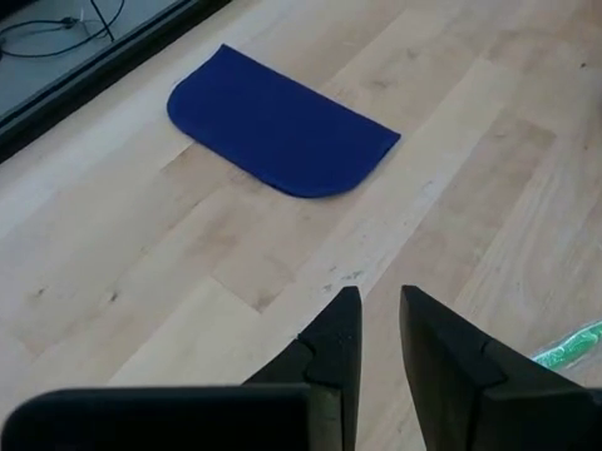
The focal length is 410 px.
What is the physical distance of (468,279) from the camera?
25.4 cm

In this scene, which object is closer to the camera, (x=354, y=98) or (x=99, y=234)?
(x=99, y=234)

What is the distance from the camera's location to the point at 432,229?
0.28 m

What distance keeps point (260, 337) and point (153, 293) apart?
0.08 metres

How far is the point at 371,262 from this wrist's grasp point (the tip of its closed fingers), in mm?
162

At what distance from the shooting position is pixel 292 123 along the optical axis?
0.33m

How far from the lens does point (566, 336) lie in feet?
0.75

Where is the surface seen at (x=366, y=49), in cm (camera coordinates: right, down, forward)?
(6.2, -16.4, 37.4)

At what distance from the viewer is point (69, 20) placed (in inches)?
76.75

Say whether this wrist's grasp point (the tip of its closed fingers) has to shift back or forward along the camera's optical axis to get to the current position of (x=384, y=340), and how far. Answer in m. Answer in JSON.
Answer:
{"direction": "forward", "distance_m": 0.134}

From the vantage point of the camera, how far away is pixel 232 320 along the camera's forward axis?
25.9 cm

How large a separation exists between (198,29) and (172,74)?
65 mm

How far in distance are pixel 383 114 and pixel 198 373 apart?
0.777ft

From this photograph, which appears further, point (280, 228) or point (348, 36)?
point (348, 36)

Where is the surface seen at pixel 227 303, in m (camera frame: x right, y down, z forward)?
(-0.046, 0.050, 0.264)

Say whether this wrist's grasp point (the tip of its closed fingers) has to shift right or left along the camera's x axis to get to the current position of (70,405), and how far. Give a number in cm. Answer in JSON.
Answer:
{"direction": "left", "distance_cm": 4.1}

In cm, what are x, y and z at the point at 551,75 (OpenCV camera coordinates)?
(21.9, -13.2, 33.5)

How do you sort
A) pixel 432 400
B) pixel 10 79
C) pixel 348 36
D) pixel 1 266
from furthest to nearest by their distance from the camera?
pixel 10 79, pixel 348 36, pixel 1 266, pixel 432 400

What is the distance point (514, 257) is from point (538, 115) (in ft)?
0.45

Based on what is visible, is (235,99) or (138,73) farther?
(138,73)

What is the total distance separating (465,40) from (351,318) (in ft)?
1.22

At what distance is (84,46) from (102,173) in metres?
1.84

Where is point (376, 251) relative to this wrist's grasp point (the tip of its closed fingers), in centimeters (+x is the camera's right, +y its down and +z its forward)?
(3.1, -0.3, 16.4)

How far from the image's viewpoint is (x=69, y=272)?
289 millimetres

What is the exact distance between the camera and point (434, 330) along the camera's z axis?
0.08 m

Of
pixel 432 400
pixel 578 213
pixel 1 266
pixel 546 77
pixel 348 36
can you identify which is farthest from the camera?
pixel 348 36

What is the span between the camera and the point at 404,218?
281mm
